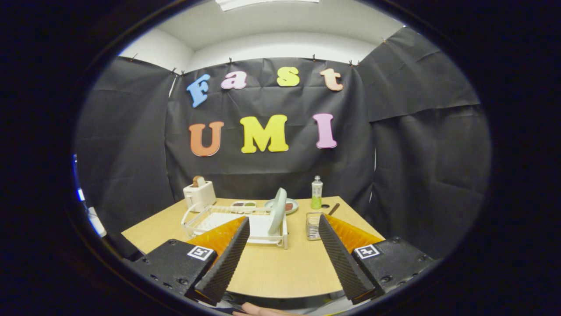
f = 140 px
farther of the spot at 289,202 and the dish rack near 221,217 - The spot at 289,202
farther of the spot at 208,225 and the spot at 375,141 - The spot at 375,141
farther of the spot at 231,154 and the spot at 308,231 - The spot at 231,154
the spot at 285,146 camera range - 98.3 centimetres
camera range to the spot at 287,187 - 99.6 centimetres
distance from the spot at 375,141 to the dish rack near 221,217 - 118.5 centimetres
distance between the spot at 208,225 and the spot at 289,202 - 48.1 centimetres
